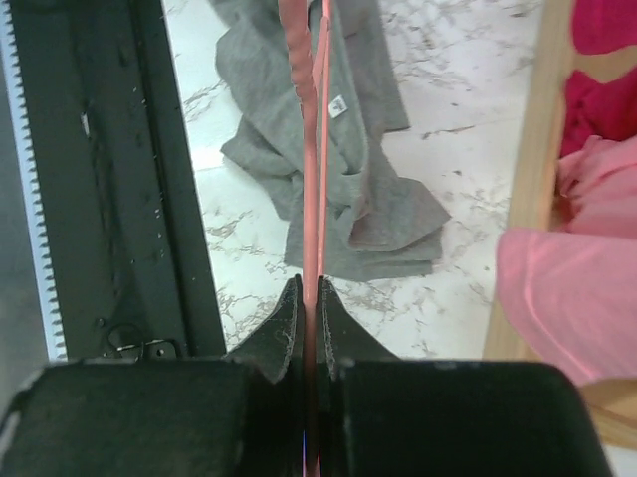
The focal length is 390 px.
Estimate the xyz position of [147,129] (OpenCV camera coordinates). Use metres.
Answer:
(-0.177, -0.115, 0.405)

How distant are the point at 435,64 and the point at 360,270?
269mm

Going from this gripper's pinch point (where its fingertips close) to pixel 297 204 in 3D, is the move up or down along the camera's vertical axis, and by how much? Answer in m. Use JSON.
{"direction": "up", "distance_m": 0.056}

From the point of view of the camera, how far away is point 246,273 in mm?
411

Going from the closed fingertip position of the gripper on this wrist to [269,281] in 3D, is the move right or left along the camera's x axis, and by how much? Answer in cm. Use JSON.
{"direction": "left", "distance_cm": 4.9}

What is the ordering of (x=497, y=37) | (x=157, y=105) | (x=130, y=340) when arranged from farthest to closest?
(x=497, y=37) → (x=157, y=105) → (x=130, y=340)

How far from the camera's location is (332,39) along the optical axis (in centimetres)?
33.3

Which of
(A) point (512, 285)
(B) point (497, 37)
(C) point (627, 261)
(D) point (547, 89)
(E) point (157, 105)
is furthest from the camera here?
(B) point (497, 37)

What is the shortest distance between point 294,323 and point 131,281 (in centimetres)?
33.8

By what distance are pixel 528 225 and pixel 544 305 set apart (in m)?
0.219

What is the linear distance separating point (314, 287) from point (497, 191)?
410mm

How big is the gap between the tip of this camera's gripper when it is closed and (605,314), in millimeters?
171

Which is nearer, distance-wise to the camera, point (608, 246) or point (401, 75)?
point (608, 246)

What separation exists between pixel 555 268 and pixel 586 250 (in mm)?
20

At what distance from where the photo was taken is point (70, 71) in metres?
0.393

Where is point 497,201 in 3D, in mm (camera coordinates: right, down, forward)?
(218, -46, 468)

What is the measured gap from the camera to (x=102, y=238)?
0.385 m

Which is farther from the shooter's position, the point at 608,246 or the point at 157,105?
the point at 157,105

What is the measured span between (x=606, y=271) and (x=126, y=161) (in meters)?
0.413

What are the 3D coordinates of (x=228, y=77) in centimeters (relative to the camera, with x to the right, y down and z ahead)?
(-8.4, -15.4, 36.7)

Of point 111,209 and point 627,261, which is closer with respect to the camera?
point 627,261

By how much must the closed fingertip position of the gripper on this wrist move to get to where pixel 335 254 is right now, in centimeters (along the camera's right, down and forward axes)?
(2.2, -0.4, 26.7)

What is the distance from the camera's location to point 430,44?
0.471m

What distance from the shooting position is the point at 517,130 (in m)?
0.481

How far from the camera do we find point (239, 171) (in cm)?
41.9

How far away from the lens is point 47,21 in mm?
394

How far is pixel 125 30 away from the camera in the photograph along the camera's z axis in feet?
1.345
